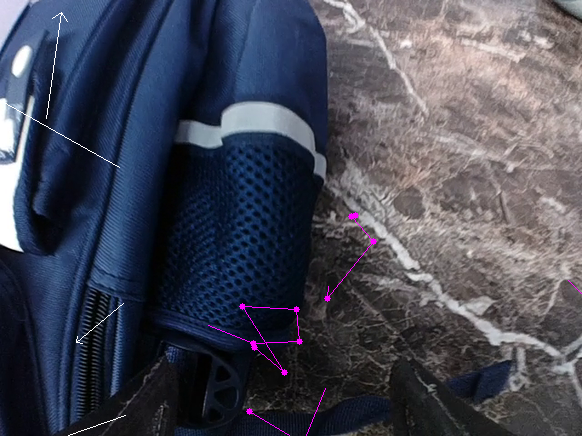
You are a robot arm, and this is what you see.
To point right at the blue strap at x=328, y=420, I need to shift 1.9cm to the right and 3.9cm down.
